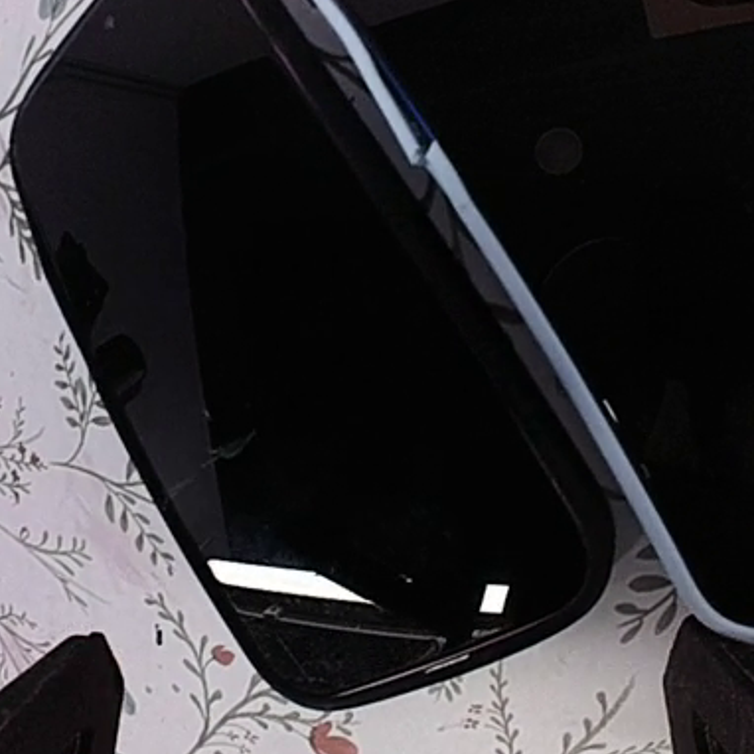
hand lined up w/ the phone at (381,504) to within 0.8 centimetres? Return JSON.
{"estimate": false}
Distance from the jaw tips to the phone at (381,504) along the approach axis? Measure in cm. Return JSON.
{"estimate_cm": 2.1}
